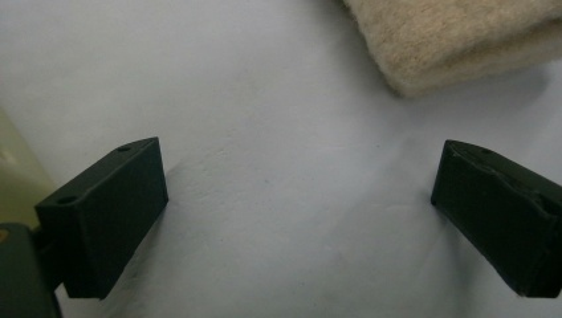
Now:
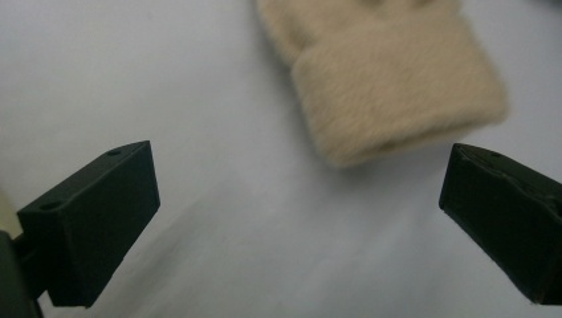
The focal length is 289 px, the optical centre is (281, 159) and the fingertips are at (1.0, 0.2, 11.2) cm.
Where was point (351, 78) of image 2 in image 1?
out of view
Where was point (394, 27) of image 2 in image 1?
out of view
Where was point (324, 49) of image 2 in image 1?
out of view
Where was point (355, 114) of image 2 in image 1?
[435, 10]
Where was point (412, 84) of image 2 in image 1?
out of view
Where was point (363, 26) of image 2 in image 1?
out of view
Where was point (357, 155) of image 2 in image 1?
[438, 64]
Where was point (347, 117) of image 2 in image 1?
[425, 14]
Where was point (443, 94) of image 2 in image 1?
out of view
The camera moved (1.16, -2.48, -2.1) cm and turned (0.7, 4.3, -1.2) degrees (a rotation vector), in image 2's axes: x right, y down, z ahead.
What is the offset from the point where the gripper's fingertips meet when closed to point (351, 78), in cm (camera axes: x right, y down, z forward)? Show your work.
Match in image 1: out of view, so can't triangulate
Depth: about 11.7 cm
Right of the camera = (x - centre x) * depth / focal length = (351 - 281) * 11.7 / 289 = 2.8 cm
Down from the camera = (y - centre y) * depth / focal length = (78 - 159) * 11.7 / 289 = -3.3 cm
Offset = (right, down, depth) - fingertips = (2.8, -3.3, 11.7) - (1.0, 0.2, 11.2) = (1.8, -3.5, 0.5) cm
Would closing now pinch that exact spot? no
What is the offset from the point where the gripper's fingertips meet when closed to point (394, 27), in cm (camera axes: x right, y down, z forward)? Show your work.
Match in image 1: out of view, so can't triangulate
Depth: about 12.9 cm
Right of the camera = (x - centre x) * depth / focal length = (394 - 281) * 12.9 / 289 = 5.0 cm
Down from the camera = (y - centre y) * depth / focal length = (27 - 159) * 12.9 / 289 = -5.9 cm
Offset = (right, down, depth) - fingertips = (5.0, -5.9, 12.9) - (1.0, 0.2, 11.2) = (4.0, -6.1, 1.7) cm
Would closing now pinch that exact spot? no
